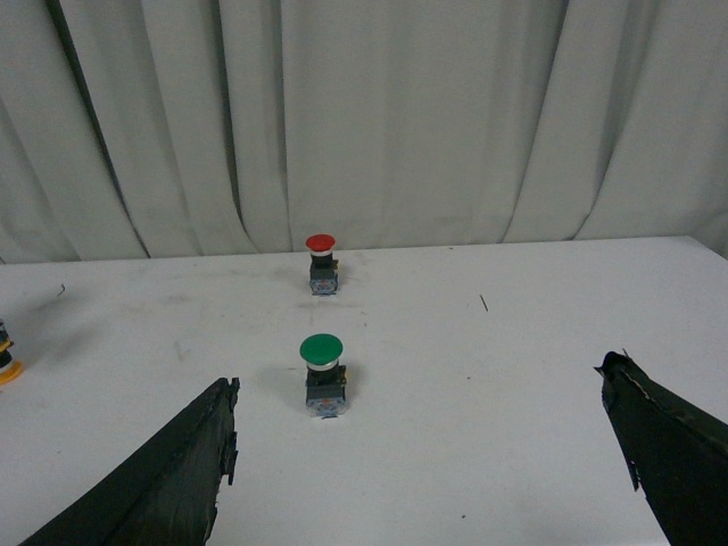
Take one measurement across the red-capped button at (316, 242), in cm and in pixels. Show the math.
True size ≈ 3.6 cm
Edges: (306, 242), (334, 242)
Size in pixels = 334 − 306 = 28 px
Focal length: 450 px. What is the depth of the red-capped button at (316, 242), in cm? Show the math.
Distance from the camera = focal length × true size / size in pixels = 450 × 3.6 / 28 = 57.9 cm
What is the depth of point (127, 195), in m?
0.632
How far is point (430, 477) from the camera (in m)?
0.367
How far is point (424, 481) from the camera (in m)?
0.364
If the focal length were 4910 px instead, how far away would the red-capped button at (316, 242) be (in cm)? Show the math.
Distance from the camera = focal length × true size / size in pixels = 4910 × 3.6 / 28 = 631.3 cm
